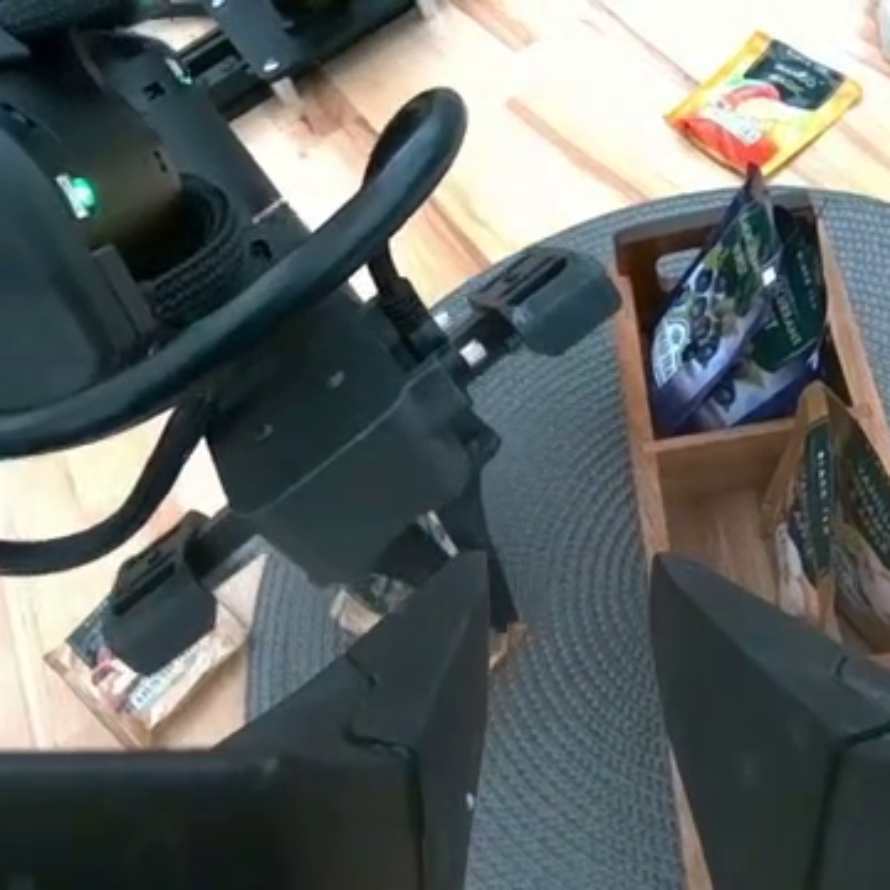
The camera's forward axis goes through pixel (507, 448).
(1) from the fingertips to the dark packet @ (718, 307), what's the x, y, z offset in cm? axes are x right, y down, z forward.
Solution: [6.0, -6.5, 15.1]
